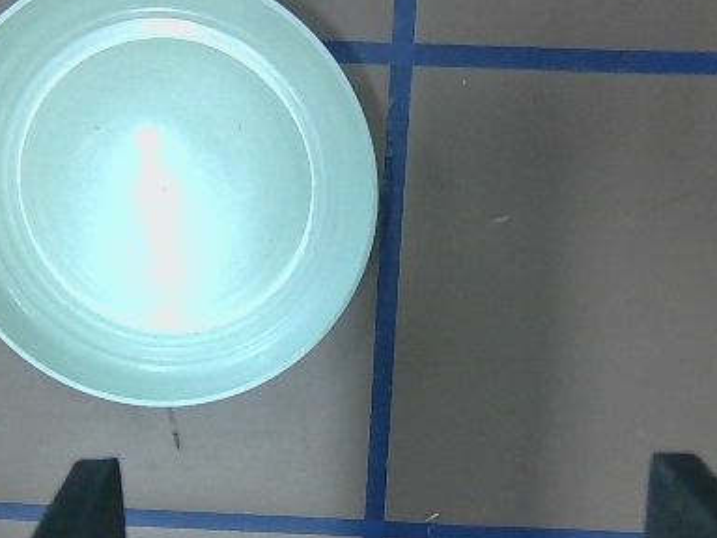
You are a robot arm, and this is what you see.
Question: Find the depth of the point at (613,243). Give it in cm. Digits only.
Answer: 41.4

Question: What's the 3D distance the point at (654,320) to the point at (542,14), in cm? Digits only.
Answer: 15.3

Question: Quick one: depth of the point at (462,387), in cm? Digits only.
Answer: 43.0

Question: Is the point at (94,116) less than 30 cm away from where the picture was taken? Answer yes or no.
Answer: no

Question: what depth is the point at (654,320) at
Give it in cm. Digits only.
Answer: 42.2

